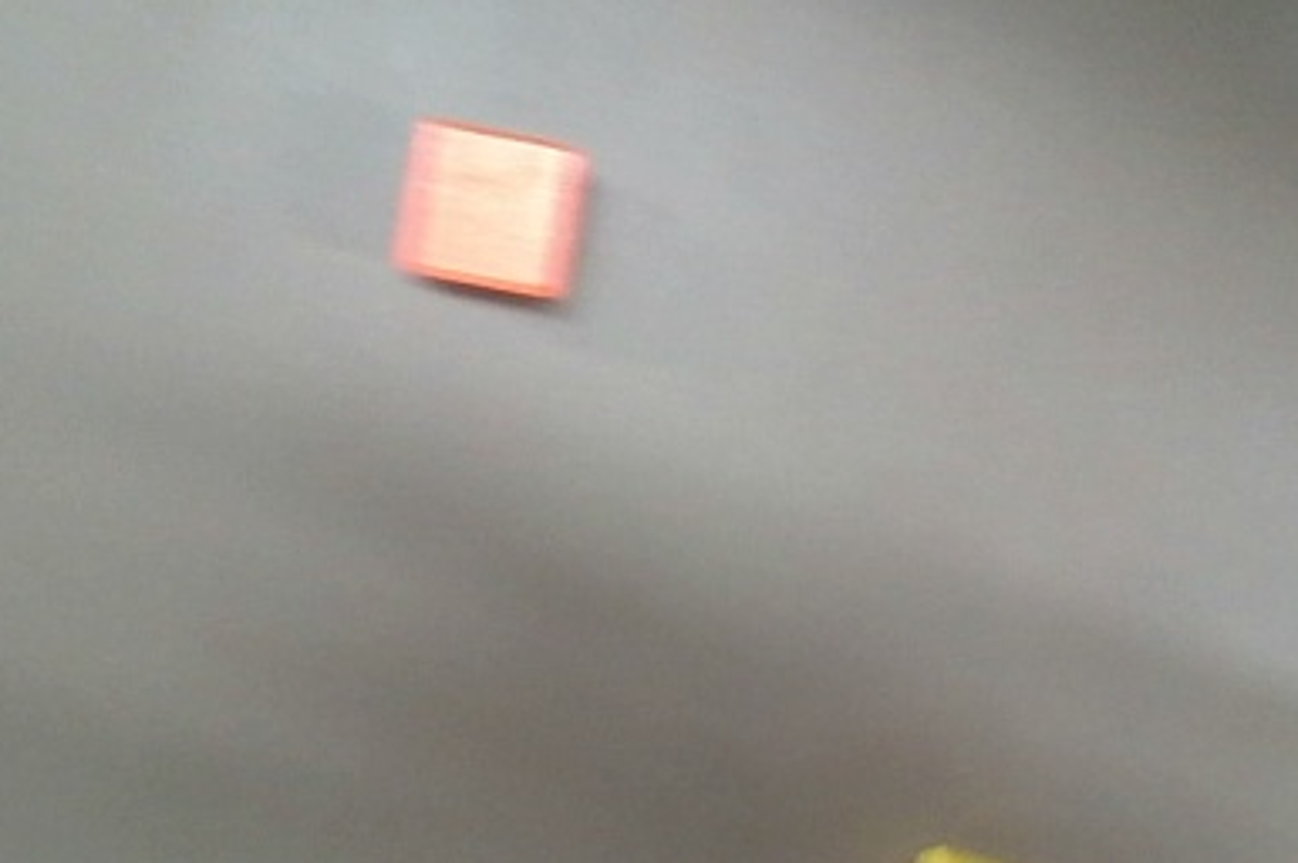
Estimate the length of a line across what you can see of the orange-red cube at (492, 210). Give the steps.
Real size ~ 5.2 cm
Opposite edges: (478, 292), (507, 133)
Size in pixels = sqrt((507 - 478)**2 + (292 - 133)**2) = 162 px
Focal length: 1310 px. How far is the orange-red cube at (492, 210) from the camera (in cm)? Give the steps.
Distance from the camera = focal length * real size / size in pixels = 1310 * 5.2 / 162 = 42.0 cm
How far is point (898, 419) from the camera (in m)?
0.491
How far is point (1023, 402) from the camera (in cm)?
49.5
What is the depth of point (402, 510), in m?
0.478
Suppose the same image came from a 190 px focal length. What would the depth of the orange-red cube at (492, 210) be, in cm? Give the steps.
Distance from the camera = focal length * real size / size in pixels = 190 * 5.2 / 162 = 6.1 cm
